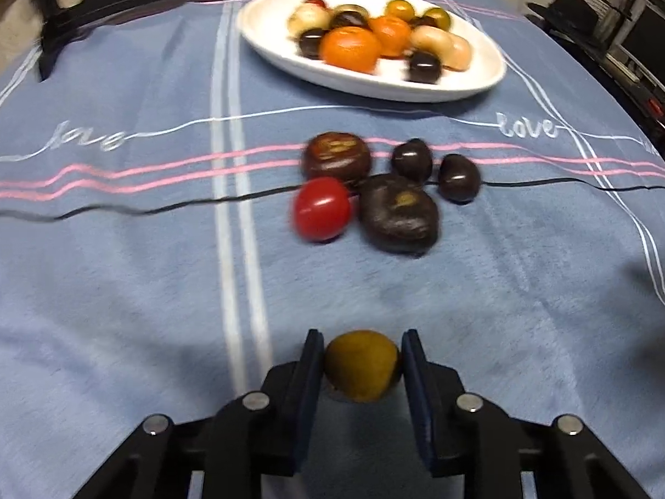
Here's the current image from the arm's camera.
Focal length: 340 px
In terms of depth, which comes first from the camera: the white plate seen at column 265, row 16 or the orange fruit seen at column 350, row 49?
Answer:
Looks like the orange fruit.
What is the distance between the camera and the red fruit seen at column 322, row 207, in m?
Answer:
Its depth is about 0.160 m.
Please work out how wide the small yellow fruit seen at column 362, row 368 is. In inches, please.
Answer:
1.0 in
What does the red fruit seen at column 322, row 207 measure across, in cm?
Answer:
2.8 cm, roughly.
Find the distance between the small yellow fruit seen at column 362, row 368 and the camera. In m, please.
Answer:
About 0.107 m.
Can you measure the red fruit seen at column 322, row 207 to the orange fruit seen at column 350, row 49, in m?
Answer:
It's about 0.139 m.
